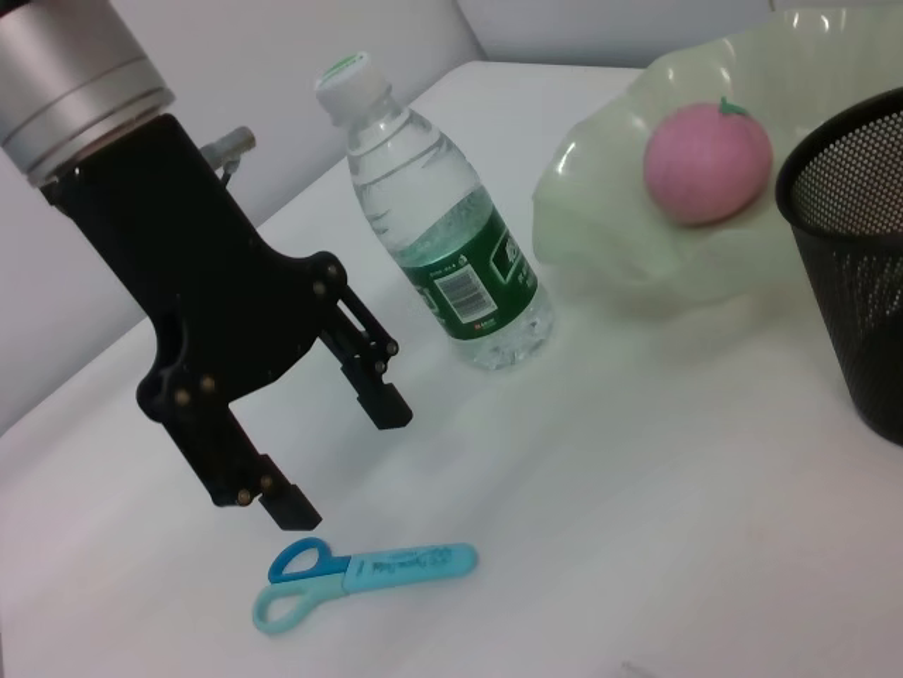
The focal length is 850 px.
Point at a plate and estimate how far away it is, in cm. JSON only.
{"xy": [621, 240], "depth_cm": 48.1}
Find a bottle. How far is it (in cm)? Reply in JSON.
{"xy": [445, 254], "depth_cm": 42.3}
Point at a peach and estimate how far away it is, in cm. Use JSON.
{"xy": [708, 158], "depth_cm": 43.6}
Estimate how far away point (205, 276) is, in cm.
30.6
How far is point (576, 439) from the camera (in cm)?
40.3
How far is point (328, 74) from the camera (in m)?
0.398
